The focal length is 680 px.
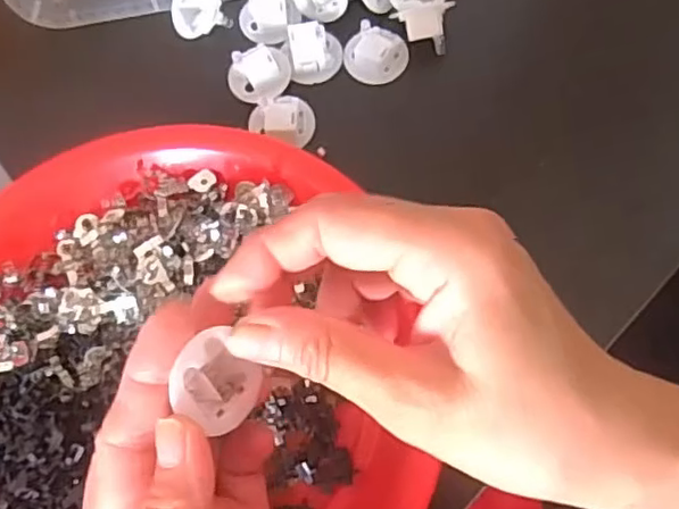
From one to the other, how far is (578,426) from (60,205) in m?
0.25

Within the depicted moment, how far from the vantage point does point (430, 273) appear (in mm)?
187

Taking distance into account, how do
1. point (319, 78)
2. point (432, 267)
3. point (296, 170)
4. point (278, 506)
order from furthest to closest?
point (319, 78), point (296, 170), point (278, 506), point (432, 267)

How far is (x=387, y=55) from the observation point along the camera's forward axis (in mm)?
345

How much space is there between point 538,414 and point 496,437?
0.043ft

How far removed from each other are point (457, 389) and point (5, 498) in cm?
20.1

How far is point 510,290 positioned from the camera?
183 mm

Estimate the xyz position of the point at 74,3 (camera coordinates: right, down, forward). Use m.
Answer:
(-0.145, -0.137, 0.372)

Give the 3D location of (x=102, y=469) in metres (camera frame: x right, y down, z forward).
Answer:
(-0.070, 0.064, 0.202)

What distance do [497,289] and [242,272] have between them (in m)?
0.08

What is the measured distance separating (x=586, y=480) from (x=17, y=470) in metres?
0.22

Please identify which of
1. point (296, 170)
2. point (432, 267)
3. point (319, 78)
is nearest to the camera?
point (432, 267)

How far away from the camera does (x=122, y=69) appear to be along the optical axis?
41.6cm

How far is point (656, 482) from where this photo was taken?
0.19 meters

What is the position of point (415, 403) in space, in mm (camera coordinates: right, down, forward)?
(21, 41, 186)

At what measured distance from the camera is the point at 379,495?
272 millimetres

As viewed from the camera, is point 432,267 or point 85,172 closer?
point 432,267

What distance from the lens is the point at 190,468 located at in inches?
7.58

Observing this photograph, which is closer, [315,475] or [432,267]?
[432,267]

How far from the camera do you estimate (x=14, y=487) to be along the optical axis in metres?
0.28

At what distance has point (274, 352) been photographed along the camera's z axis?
203 millimetres

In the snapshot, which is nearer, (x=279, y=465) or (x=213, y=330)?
(x=213, y=330)

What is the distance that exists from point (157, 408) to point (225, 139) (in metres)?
0.16
